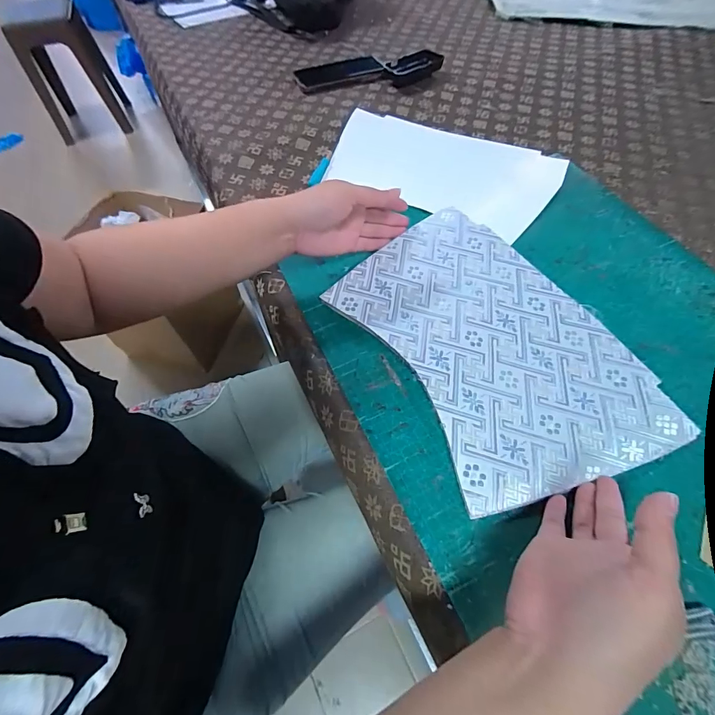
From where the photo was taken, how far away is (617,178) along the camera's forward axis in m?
0.524

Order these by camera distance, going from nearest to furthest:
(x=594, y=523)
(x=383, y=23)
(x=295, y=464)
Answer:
(x=594, y=523) → (x=295, y=464) → (x=383, y=23)

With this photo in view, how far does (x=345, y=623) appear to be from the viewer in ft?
1.410

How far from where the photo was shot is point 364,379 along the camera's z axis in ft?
1.202

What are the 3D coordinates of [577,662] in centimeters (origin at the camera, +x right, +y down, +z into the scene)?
(10.2, 14.2, 17.9)

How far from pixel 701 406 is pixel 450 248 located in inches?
11.08

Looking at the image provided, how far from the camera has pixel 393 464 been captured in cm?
32.3

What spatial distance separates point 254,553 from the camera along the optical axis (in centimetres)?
42.2

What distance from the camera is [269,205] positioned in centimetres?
35.1

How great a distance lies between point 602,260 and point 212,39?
34.41 inches

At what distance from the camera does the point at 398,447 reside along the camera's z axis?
1.085ft

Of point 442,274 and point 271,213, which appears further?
point 442,274

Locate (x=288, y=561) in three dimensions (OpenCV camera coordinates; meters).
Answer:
(-0.075, 0.218, 0.406)

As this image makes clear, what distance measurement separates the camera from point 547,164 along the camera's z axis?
0.549m

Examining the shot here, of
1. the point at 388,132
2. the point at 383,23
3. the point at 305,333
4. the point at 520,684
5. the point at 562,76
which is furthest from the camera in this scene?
the point at 383,23

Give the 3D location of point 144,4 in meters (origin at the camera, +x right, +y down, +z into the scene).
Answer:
(-0.507, -0.840, 0.881)

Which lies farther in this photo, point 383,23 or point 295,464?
point 383,23

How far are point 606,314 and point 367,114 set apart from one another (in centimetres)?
48.0

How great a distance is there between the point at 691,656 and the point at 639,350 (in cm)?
24.5

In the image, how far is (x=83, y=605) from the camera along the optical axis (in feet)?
0.485

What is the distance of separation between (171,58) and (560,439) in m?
0.949

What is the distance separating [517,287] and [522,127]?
1.167 feet

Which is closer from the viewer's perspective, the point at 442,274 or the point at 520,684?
the point at 520,684
